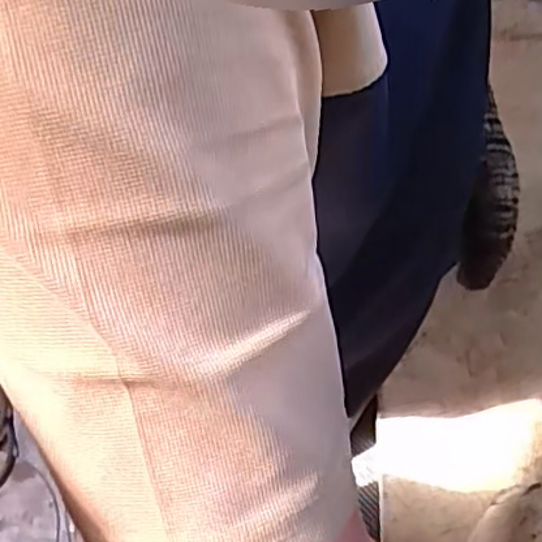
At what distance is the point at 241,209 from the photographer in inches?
9.05

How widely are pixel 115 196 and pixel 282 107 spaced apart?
0.060 metres

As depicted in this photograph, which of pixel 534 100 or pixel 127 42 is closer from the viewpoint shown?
pixel 127 42

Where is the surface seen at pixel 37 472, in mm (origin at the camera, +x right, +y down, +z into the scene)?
(-458, 394, 1554)

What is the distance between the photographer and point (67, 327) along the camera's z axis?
9.15 inches

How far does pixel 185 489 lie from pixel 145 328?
0.182 feet

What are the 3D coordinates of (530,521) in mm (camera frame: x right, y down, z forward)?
(183, 177, 558)

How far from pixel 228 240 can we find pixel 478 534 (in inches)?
16.77

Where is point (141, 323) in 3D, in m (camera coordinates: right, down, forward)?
(-0.037, 0.015, 0.230)

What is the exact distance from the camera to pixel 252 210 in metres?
0.234

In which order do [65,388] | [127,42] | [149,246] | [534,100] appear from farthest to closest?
[534,100] → [65,388] → [149,246] → [127,42]

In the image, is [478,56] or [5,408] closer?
[478,56]

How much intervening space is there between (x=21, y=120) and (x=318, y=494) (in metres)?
0.150

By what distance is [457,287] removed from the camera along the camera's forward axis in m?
0.705

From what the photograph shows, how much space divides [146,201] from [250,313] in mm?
47

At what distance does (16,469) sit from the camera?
1.563 m

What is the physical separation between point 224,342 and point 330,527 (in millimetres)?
82

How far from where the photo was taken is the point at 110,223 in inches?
8.61

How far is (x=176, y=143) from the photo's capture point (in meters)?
0.214

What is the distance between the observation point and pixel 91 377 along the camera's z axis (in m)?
0.237

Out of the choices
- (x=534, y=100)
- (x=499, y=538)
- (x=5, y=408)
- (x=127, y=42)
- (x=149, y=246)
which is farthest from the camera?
(x=5, y=408)

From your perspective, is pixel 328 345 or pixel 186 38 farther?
pixel 328 345

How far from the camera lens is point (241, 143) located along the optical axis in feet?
0.745
